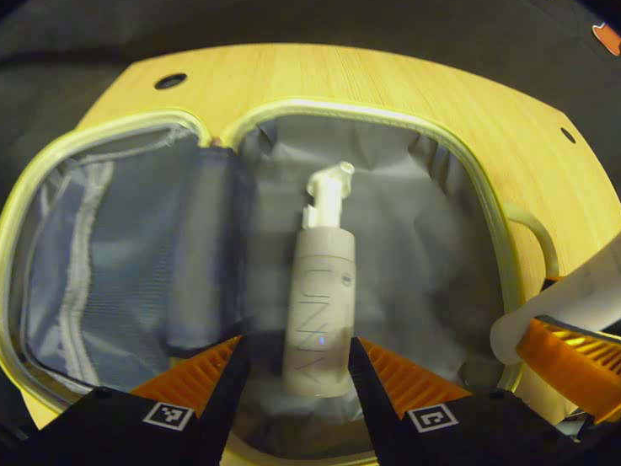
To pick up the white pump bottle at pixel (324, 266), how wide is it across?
About 4.1 centimeters.

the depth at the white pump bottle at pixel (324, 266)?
About 16.6 centimeters.

